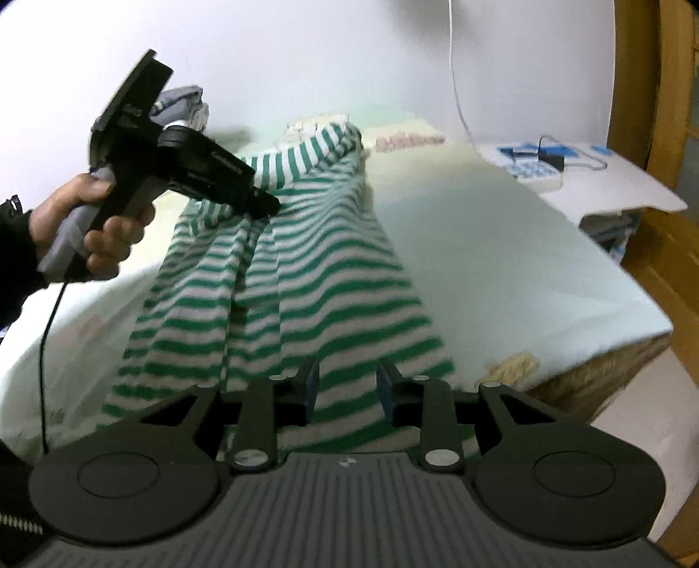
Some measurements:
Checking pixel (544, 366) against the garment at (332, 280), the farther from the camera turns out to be the garment at (332, 280).
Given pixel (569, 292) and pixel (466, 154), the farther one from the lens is pixel (466, 154).
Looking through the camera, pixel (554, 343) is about 172 millimeters away.
